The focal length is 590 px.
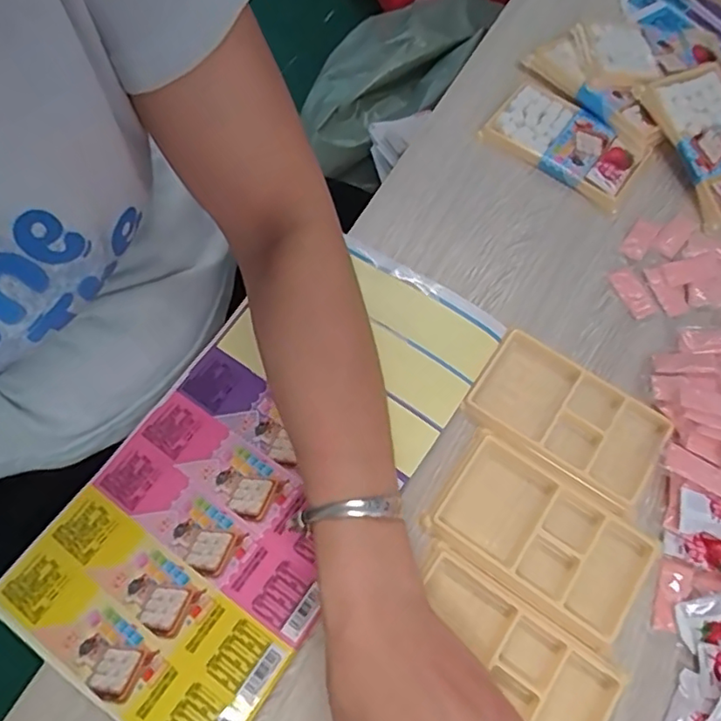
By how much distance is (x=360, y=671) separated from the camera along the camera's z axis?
273 mm

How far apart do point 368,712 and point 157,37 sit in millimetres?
302

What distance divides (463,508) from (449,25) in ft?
3.67

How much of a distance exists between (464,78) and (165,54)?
1.133 feet

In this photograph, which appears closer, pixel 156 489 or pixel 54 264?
pixel 54 264

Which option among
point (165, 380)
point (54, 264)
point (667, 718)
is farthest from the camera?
point (165, 380)

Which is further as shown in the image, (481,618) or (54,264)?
(481,618)

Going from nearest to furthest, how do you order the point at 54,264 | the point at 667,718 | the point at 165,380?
the point at 54,264 → the point at 667,718 → the point at 165,380

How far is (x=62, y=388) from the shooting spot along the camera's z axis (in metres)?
0.39

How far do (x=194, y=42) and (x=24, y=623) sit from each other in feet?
1.10

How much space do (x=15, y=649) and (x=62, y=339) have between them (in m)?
0.88

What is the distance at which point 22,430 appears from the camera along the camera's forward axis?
0.39 m

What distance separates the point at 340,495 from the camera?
11.93 inches

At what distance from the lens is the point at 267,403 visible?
1.328 feet

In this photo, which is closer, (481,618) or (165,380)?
(481,618)

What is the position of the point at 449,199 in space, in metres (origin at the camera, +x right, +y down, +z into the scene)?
(0.074, -0.132, 0.478)

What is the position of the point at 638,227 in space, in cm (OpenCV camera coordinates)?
(22.5, -10.7, 46.1)

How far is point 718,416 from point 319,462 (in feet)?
0.91

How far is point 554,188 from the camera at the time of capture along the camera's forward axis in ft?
1.58

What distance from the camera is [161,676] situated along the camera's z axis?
342mm

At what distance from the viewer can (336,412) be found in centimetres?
30.8

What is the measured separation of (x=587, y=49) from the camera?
50.5 centimetres

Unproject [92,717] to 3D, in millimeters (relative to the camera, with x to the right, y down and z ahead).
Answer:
(-152, 203, 343)
